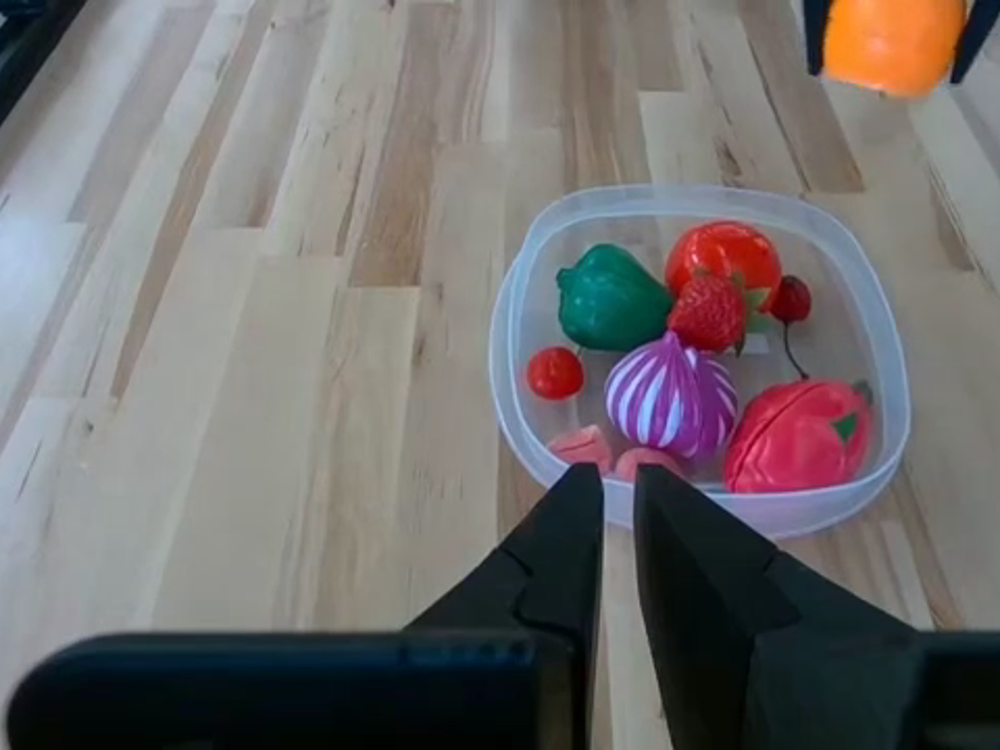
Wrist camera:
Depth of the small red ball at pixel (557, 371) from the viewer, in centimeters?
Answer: ~32 centimeters
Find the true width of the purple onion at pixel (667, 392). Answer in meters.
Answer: ~0.06 meters
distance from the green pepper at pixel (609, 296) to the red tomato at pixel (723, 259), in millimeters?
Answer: ~57 millimeters
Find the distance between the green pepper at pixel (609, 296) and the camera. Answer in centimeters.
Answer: ~31 centimeters
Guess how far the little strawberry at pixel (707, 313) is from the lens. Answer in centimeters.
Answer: ~31 centimeters
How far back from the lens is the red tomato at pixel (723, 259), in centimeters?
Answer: ~32 centimeters
